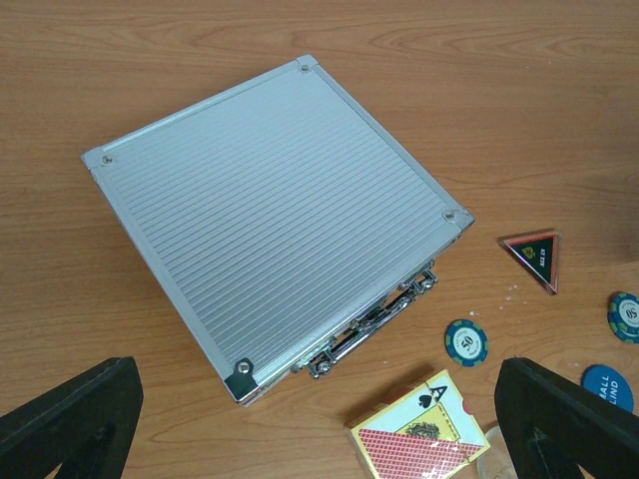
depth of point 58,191 about 0.324 m
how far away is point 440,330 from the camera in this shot about 0.339 m
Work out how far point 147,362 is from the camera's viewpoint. about 0.291 m
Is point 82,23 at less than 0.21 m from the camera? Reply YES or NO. NO
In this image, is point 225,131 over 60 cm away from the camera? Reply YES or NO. NO
